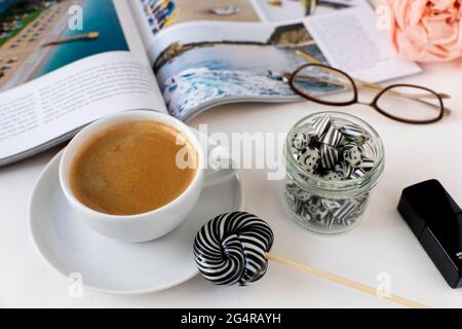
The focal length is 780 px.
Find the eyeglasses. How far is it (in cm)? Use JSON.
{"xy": [381, 103], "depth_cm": 61.9}
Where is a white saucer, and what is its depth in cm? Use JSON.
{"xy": [117, 255], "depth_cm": 50.5}
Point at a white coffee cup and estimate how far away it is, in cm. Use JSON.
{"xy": [158, 215], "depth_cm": 47.7}
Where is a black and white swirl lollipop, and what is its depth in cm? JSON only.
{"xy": [252, 255], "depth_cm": 47.6}
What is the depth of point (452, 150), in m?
0.578
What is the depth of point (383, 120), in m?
0.603
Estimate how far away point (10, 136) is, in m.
0.577
